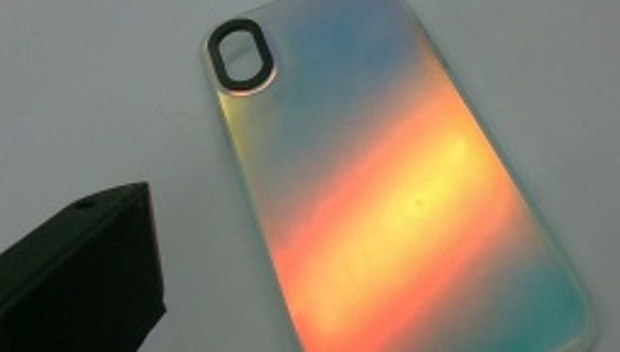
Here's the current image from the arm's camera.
Input: Depth reading at the surface at [399, 184]?
A) 6.4 in
B) 11.9 in
C) 1.8 in
D) 3.4 in
Output: A) 6.4 in
Input: How much distance separates the camera from the surface at [28, 20]?
A) 5.5 in
B) 9.1 in
C) 2.1 in
D) 3.4 in
Output: B) 9.1 in
Input: Which is the closer of the two, the surface at [145, 250] or the surface at [96, 125]?
A) the surface at [145, 250]
B) the surface at [96, 125]
Output: A) the surface at [145, 250]
Input: Guess how far the surface at [589, 309] is from the lens.
A) 5.3 in
B) 8.7 in
C) 3.2 in
Output: A) 5.3 in
Input: depth of the surface at [433, 20]
A) 1.7 in
B) 3.6 in
C) 15.8 in
D) 7.5 in
Output: D) 7.5 in
Input: What depth does the camera see the surface at [486, 196] at?
A) 6.1 in
B) 13.3 in
C) 64.0 in
D) 29.2 in
Output: A) 6.1 in
Input: Calculate the distance from the surface at [145, 250] to the surface at [486, 196].
A) 9.0 in
B) 4.1 in
C) 19.7 in
Output: B) 4.1 in
Input: Checking: how far is the surface at [589, 309] from the surface at [28, 20]?
A) 18.3 in
B) 72.3 in
C) 36.4 in
D) 9.2 in
Output: D) 9.2 in
